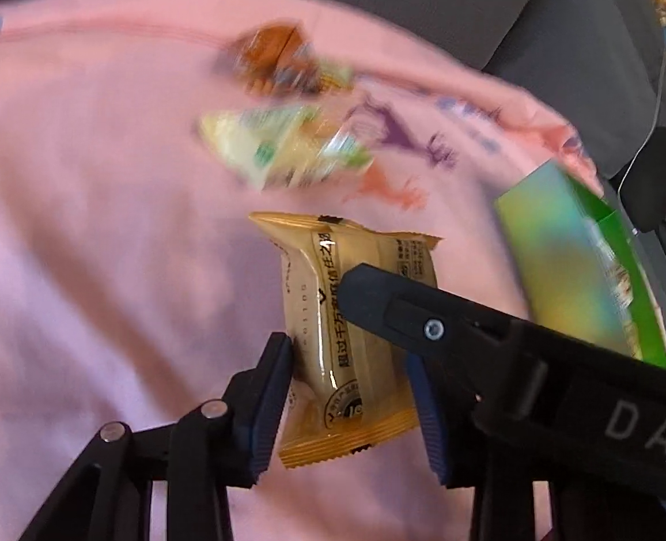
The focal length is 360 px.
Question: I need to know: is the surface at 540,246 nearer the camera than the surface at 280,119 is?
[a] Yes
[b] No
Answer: [b]

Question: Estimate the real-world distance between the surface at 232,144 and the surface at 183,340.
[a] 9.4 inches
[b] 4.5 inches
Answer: [b]

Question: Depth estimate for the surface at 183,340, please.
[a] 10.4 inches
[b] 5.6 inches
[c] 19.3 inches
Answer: [b]

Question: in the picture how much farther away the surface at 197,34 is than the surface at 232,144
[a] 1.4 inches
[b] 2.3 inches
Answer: [b]

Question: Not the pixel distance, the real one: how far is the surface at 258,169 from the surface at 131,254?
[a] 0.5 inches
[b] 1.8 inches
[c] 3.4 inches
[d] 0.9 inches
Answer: [c]

